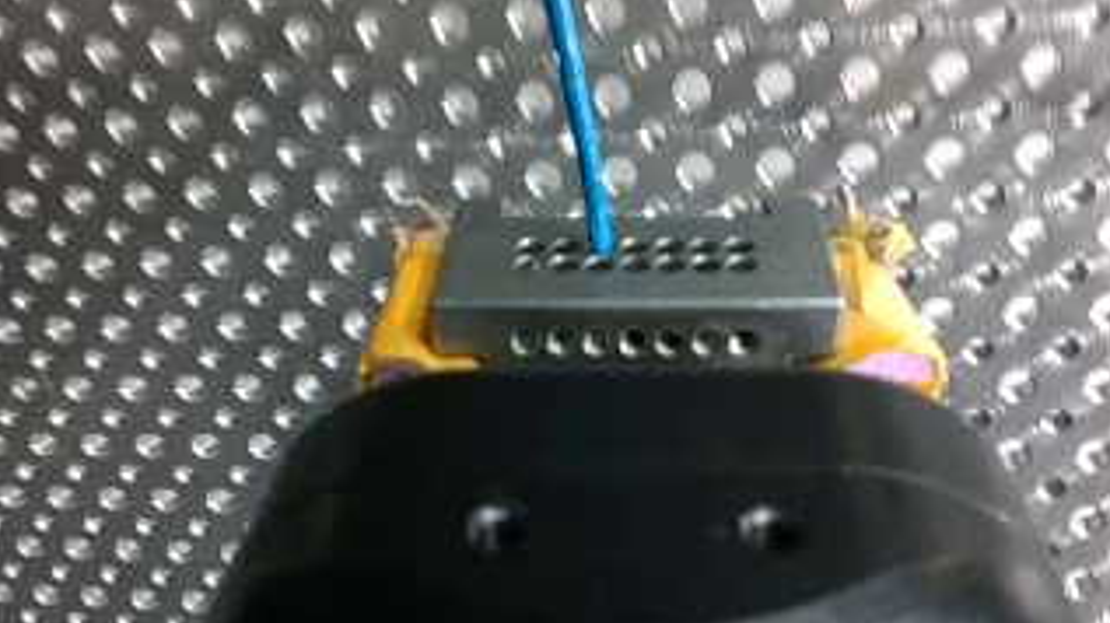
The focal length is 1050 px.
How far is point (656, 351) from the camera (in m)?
0.124
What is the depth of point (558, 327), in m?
0.123
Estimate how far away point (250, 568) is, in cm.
8.2
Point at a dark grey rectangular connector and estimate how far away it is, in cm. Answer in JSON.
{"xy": [716, 292], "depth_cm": 12.1}
